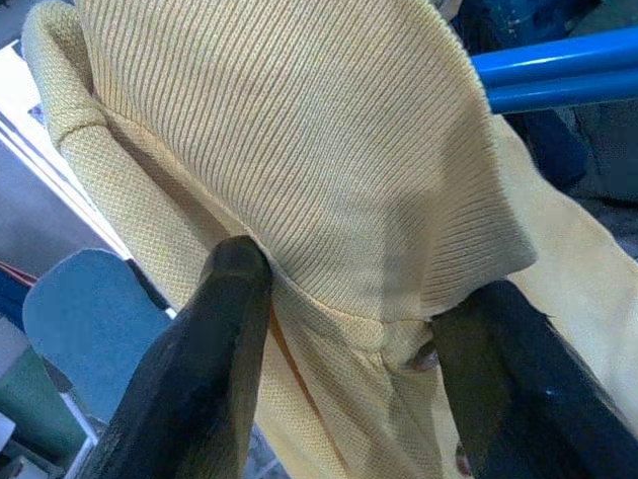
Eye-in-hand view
what depth is the spot at pixel column 478, row 85 at
[mm]
Answer:
~61 mm
Could you estimate how far the collar at column 299, row 149 is from the camera? [mm]
Answer:
~78 mm
Work out how far the spot at pixel column 311, row 271 is from the camera's viewpoint. [mm]
Answer:
~90 mm
Checking: how far is the spot at pixel column 403, row 206 from my camera right now? [mm]
Answer:
~80 mm
The spot at pixel column 401, row 89 is less than 200 mm from camera, true?
Answer:
Yes
Depth reading at the spot at pixel column 303, row 179? [mm]
Answer:
~81 mm
How much distance separates the camera from the spot at pixel column 320, row 52? [mm]
Answer:
~69 mm
